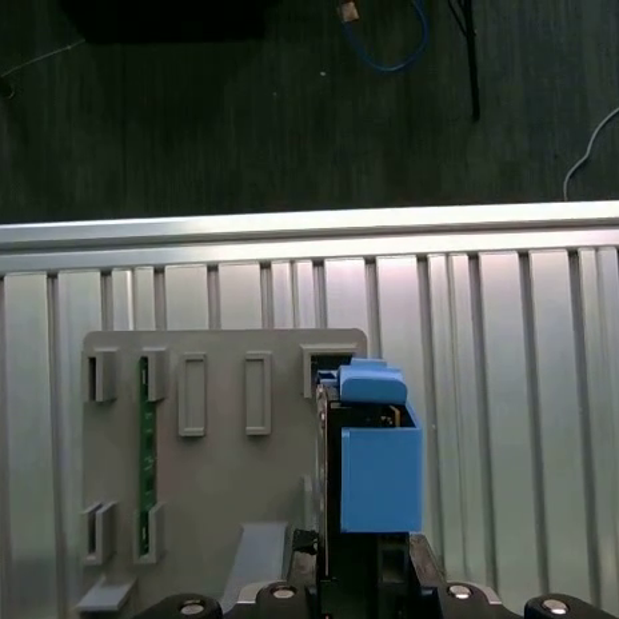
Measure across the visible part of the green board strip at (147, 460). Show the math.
Real size ≈ 13.3 cm
Endpoints: (147, 358), (147, 552)
Size in pixels = 552 - 358 = 194 px
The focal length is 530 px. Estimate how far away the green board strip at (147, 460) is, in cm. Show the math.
Depth = focal length * real size / size in pixels = 530 * 13.3 / 194 = 36.3 cm
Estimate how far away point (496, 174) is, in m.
1.27
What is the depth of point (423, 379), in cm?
40.1
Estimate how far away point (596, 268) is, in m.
0.41
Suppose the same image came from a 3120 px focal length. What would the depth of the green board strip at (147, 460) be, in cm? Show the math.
Depth = focal length * real size / size in pixels = 3120 * 13.3 / 194 = 213.9 cm
